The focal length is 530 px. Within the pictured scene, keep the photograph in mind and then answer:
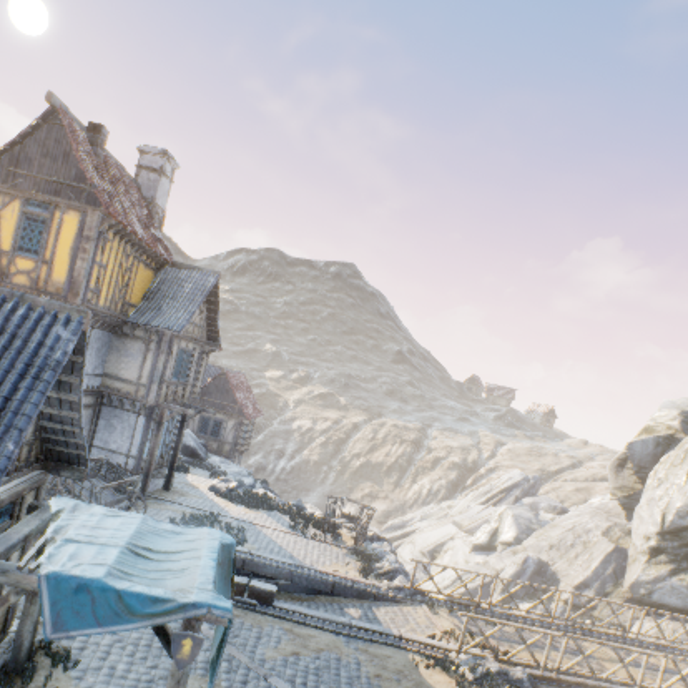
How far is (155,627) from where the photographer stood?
6.46 metres

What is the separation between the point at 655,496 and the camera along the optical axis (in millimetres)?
32993

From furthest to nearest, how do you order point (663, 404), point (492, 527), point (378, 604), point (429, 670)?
point (492, 527) → point (663, 404) → point (378, 604) → point (429, 670)

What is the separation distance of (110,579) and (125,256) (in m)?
15.2

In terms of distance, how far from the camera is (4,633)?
8.66 meters

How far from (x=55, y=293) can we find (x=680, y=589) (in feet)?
109

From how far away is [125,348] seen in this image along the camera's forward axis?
20905mm

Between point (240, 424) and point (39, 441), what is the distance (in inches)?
1086

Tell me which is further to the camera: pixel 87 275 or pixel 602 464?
pixel 602 464

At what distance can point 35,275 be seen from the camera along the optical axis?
16.8m

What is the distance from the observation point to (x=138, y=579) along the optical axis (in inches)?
270

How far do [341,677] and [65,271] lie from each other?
14.3 meters

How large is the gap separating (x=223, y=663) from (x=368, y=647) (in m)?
4.26

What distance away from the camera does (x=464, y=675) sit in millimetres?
12686

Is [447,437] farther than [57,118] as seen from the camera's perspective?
Yes

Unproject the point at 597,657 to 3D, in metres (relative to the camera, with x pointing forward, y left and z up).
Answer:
(16.40, -8.07, -10.05)

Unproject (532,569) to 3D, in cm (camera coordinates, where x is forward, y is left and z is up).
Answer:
(3640, -1313, -1590)

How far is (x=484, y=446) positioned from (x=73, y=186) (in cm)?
7036

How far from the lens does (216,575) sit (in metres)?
8.08

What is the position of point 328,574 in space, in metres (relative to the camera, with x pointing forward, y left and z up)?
(17.54, 0.56, -7.99)

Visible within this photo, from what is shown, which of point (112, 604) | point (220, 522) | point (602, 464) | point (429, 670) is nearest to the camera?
point (112, 604)

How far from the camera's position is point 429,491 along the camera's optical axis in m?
61.9

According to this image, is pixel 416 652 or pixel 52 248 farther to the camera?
pixel 52 248
